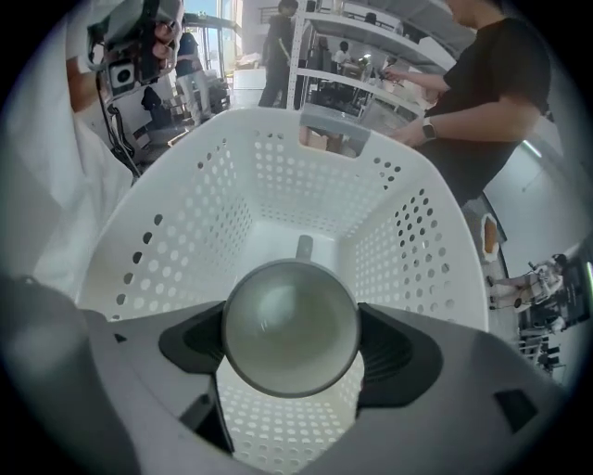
camera-to-point at x=408, y=198 distance:
15.6 centimeters
depth order the point at x=344, y=235 vs the point at x=229, y=319 - farther:
the point at x=344, y=235
depth to the point at x=324, y=240:
30.5 centimeters
farther of the point at x=268, y=234 and the point at x=293, y=162:
the point at x=268, y=234
sensor-to-point at x=283, y=238 distance:
29.7 centimeters
